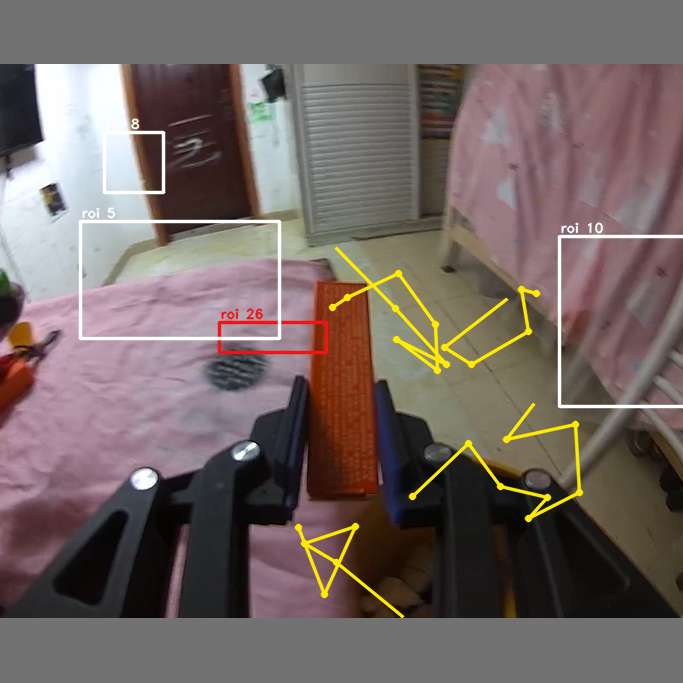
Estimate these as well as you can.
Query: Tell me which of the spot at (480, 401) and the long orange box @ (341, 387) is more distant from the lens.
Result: spot at (480, 401)
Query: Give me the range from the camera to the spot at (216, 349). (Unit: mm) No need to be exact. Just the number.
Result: 266
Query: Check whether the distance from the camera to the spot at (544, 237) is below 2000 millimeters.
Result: yes
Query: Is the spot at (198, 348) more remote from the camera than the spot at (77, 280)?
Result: no
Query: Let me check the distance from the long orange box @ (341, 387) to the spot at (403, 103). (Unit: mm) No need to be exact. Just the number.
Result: 2098
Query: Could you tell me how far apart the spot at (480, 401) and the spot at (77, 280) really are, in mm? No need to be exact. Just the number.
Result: 2203
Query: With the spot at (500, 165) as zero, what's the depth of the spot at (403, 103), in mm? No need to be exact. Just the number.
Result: 500
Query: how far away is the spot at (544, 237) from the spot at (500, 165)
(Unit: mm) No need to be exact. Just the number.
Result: 359
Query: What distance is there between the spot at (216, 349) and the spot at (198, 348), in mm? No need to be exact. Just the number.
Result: 19
